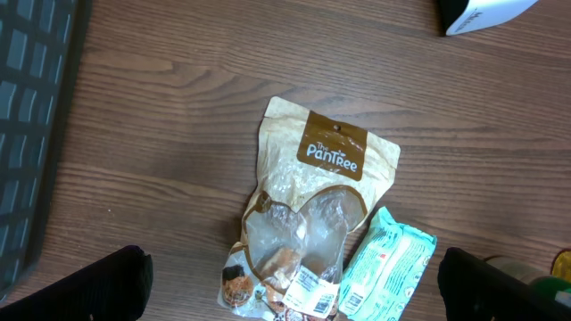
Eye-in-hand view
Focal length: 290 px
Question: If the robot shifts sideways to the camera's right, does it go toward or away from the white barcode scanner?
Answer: Toward

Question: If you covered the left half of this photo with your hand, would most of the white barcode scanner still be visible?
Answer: Yes

